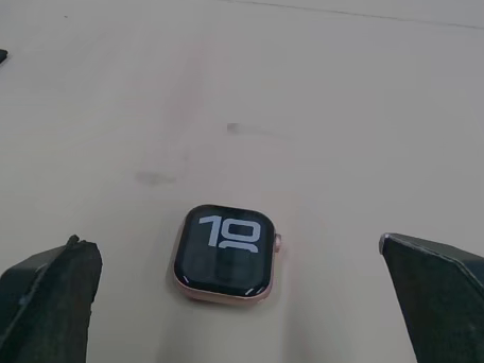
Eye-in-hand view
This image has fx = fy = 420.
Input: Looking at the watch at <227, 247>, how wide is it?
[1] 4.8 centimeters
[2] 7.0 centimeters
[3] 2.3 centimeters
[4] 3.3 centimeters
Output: 4
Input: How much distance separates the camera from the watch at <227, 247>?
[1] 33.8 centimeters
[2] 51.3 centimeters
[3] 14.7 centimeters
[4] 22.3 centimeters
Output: 3
